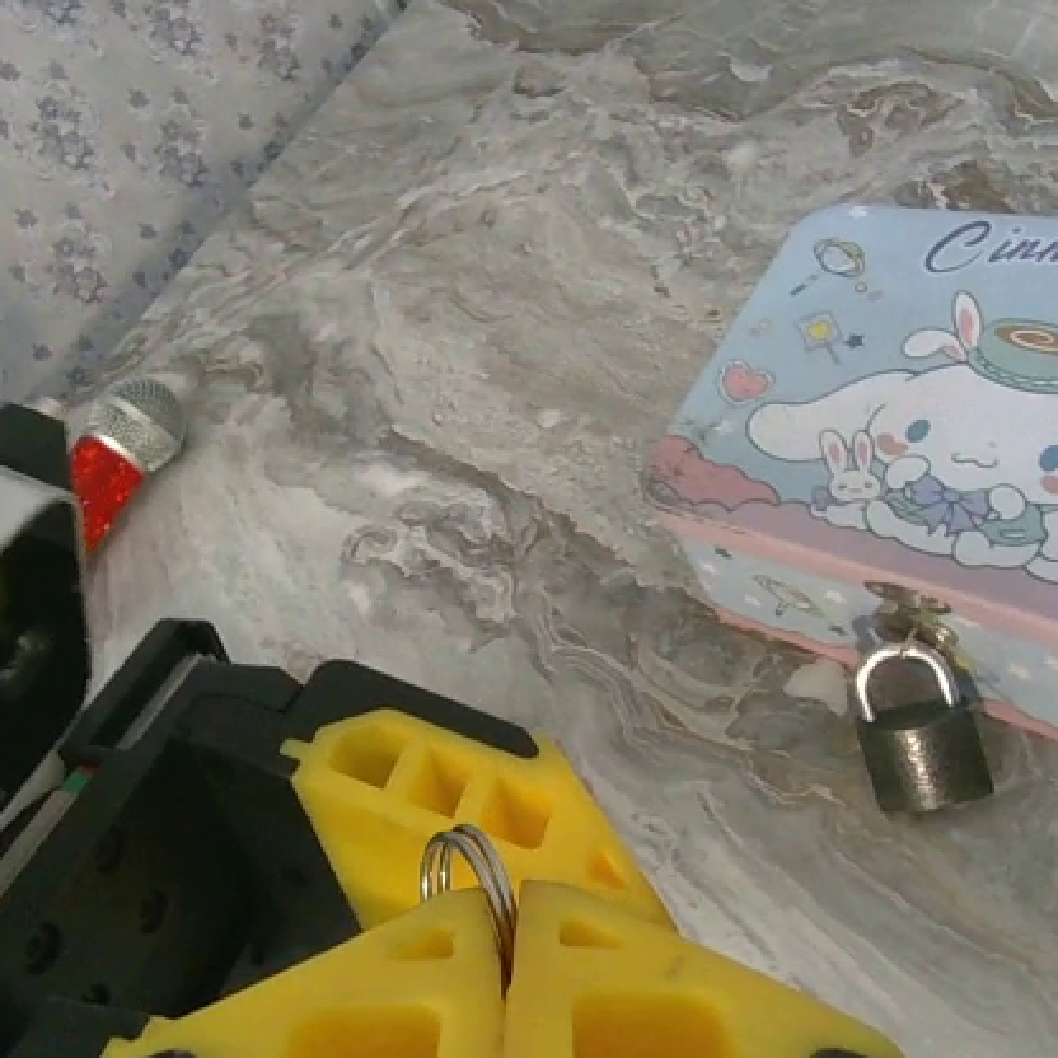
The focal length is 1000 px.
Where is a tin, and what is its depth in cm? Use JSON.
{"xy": [1000, 441], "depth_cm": 25.9}
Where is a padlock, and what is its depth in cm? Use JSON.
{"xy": [924, 733], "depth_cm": 27.5}
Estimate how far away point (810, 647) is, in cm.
32.9
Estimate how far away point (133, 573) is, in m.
0.511
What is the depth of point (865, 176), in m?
0.437
